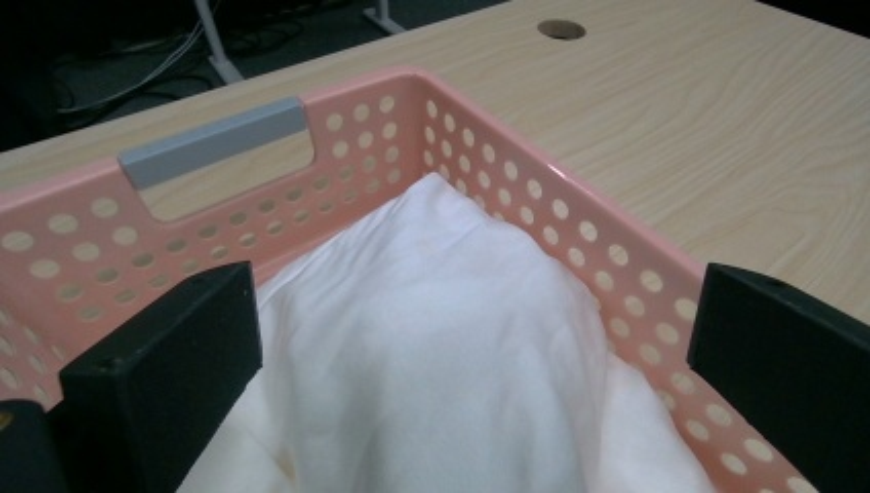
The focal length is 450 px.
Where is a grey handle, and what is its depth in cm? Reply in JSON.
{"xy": [183, 153], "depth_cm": 18.9}
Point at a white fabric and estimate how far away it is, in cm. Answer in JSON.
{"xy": [442, 385], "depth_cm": 12.5}
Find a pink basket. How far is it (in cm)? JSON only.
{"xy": [95, 257], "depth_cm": 18.9}
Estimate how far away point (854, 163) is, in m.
0.323
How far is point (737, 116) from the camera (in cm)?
36.1
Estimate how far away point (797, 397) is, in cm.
7.1
